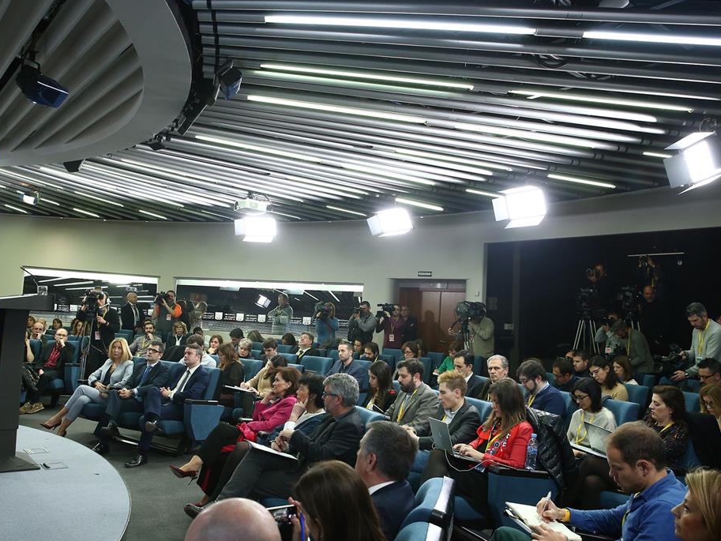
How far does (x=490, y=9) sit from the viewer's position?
341cm

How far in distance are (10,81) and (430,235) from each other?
273 inches

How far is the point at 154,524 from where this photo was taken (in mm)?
4000

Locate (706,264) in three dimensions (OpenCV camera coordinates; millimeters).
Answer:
(4989, -91, 9242)

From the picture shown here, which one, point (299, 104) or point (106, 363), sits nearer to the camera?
point (299, 104)

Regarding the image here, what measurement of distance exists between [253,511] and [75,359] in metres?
8.27

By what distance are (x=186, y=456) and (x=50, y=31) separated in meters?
3.95

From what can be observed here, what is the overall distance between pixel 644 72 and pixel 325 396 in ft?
9.68

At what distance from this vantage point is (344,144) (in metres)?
6.36

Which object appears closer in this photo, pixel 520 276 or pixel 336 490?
pixel 336 490

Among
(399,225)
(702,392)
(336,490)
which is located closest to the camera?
(336,490)

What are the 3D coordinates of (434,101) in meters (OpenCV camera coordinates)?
(0.58, -1.32, 4.90)

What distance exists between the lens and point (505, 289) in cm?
1056

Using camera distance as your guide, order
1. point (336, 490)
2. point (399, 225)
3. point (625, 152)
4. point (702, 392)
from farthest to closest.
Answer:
1. point (399, 225)
2. point (625, 152)
3. point (702, 392)
4. point (336, 490)

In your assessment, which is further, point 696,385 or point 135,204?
point 135,204

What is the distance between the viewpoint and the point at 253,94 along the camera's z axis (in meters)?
5.09

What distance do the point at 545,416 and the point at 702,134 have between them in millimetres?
2796

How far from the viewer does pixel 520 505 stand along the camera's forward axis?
2.76 metres

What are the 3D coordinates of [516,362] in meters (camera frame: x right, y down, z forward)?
(2.61, 1.55, 10.58)

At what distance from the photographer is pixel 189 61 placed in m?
4.18

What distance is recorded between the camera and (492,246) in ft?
33.4

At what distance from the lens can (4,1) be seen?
11.6 ft

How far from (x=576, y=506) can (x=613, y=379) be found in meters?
2.24
